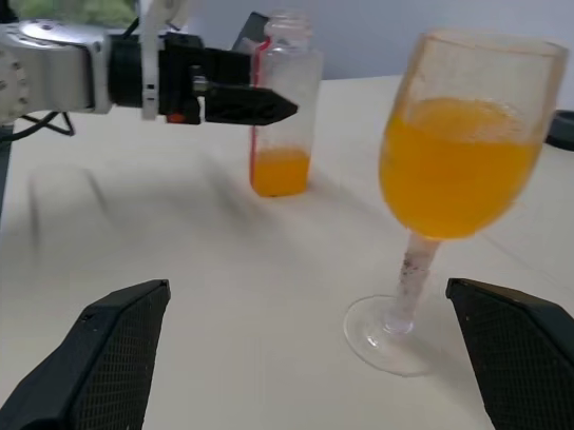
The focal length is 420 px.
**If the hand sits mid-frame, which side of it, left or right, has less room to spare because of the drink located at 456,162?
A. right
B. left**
A

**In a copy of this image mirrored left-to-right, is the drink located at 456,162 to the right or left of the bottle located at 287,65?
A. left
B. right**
A

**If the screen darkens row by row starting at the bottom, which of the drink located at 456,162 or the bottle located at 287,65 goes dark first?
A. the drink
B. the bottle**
A

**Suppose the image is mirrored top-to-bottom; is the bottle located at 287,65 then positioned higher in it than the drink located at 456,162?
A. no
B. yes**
A

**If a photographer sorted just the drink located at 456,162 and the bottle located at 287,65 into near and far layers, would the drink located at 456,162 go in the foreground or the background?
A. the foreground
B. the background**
A

